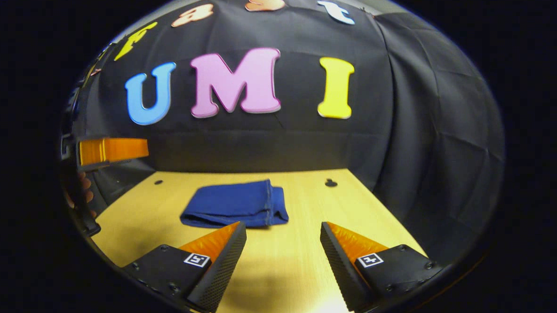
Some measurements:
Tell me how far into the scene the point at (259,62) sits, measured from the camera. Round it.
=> 47 centimetres
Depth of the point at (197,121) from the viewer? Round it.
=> 54 centimetres
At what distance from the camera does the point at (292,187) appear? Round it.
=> 57 centimetres
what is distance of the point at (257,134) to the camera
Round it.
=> 59 centimetres
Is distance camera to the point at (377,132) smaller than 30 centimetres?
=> Nope
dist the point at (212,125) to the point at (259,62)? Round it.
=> 34 centimetres
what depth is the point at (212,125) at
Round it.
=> 56 centimetres
